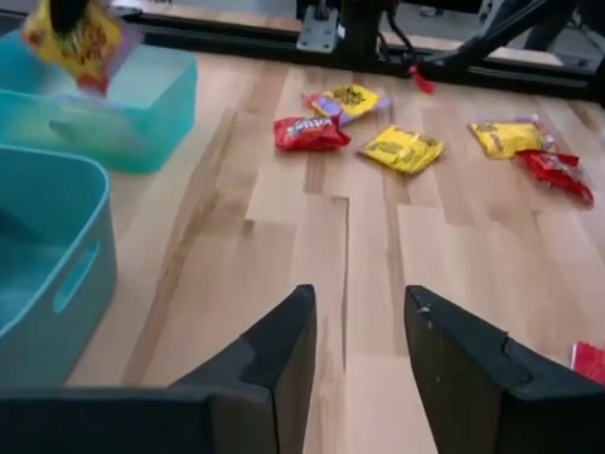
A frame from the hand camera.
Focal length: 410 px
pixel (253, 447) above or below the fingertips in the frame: Below
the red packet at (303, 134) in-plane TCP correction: Left by 3 cm; up by 1 cm
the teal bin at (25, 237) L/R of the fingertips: Left
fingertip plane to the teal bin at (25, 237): 17 cm
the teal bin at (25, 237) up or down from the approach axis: Down
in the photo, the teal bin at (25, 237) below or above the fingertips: Above
